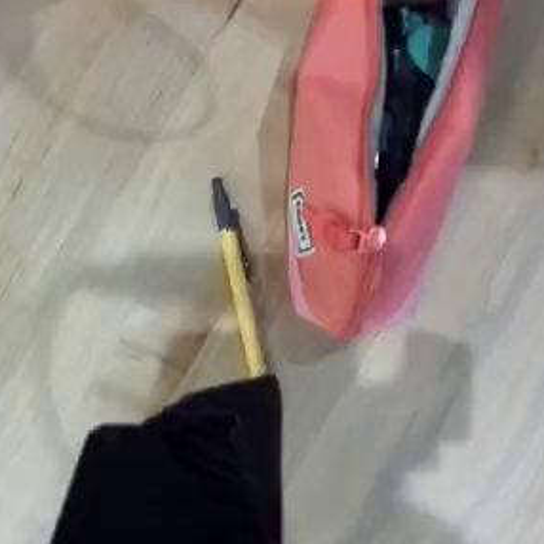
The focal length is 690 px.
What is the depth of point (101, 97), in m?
0.426
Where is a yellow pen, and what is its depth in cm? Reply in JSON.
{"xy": [227, 213], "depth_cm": 42.4}
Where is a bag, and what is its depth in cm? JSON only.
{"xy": [352, 233], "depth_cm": 34.8}
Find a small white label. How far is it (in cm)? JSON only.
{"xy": [303, 231], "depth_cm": 39.1}
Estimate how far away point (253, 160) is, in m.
0.433
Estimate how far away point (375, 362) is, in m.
0.440
